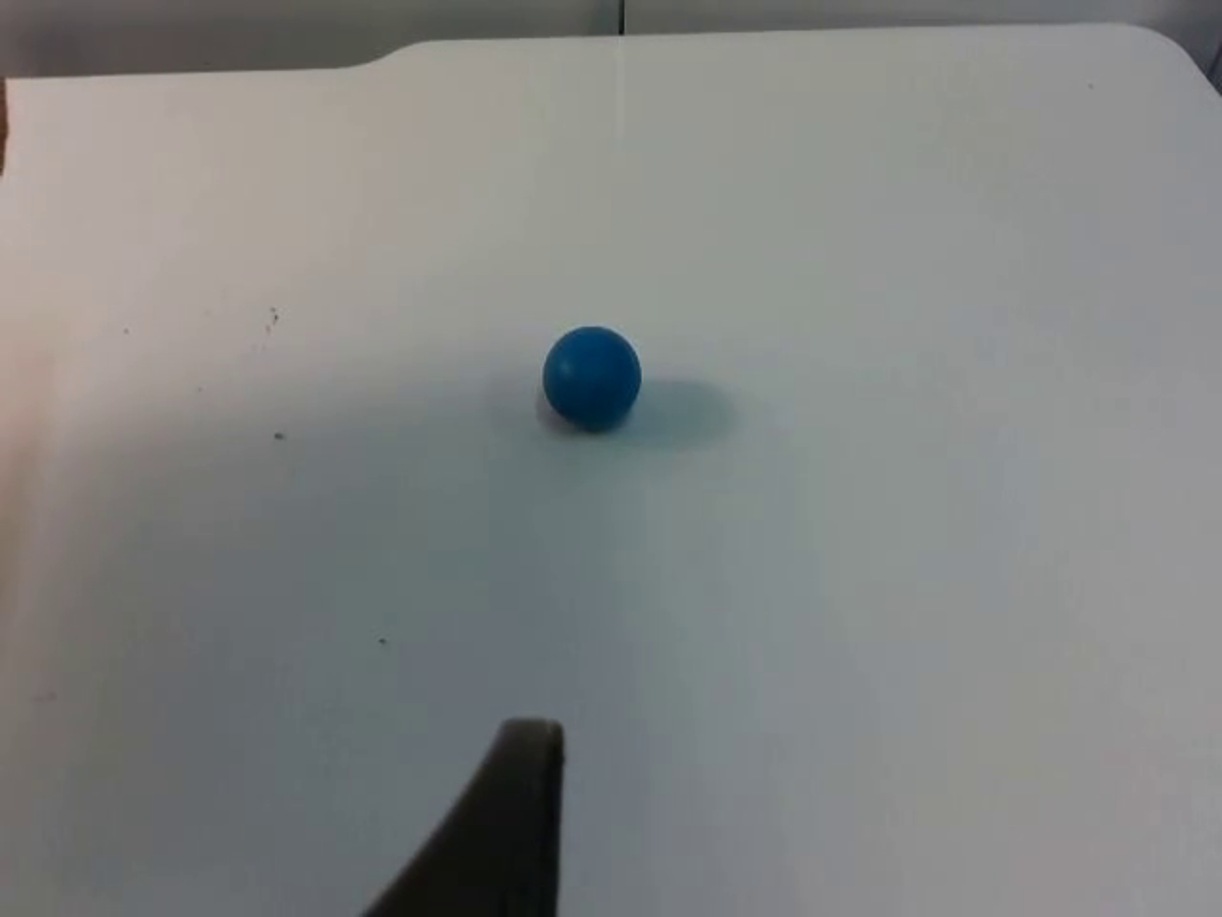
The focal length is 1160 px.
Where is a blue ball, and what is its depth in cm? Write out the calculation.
Pixel: (589, 379)
Edges: (591, 327), (591, 432)
Size in the image = 432 - 327 = 105 px
Real size ≈ 4.3 cm
Depth = focal length · real size / size in the image = 1160 · 4.3 / 105 = 47.5 cm
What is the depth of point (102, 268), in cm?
55.6
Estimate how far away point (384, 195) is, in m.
0.596
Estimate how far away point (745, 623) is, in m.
0.437
